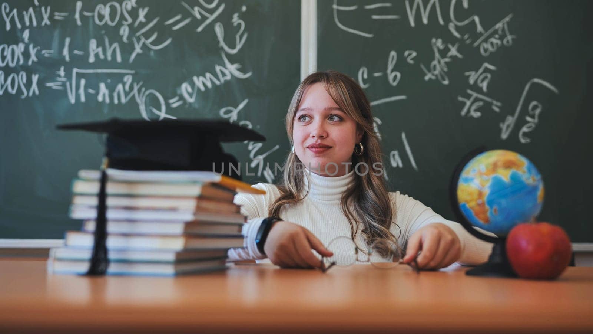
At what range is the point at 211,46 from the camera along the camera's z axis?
2.33 metres

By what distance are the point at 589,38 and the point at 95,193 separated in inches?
94.5

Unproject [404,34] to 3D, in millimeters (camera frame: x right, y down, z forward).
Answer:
(505, -621, 2316)

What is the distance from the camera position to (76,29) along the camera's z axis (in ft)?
7.59

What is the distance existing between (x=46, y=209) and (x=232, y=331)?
2.13m

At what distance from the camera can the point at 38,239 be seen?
2.21m

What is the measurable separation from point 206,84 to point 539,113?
5.10 feet

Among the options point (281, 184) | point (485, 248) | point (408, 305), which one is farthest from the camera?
point (281, 184)

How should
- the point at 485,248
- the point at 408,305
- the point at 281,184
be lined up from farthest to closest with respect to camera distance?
the point at 281,184 → the point at 485,248 → the point at 408,305

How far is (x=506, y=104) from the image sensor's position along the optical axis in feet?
7.54

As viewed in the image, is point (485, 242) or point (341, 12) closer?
point (485, 242)

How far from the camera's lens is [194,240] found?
733mm

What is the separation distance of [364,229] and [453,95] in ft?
2.83

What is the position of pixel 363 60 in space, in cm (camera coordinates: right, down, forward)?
(31, -50, 231)

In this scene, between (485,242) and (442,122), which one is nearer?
(485,242)

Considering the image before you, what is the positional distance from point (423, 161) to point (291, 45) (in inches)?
32.2

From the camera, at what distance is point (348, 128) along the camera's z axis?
1.90 metres

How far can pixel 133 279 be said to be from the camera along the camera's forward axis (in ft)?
2.11

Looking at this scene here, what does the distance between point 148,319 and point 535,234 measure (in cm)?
58

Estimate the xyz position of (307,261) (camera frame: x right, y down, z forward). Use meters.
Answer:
(0.02, 0.17, 0.89)

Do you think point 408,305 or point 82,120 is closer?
point 408,305

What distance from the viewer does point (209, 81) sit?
91.0 inches

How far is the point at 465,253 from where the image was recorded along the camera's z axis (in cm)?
115
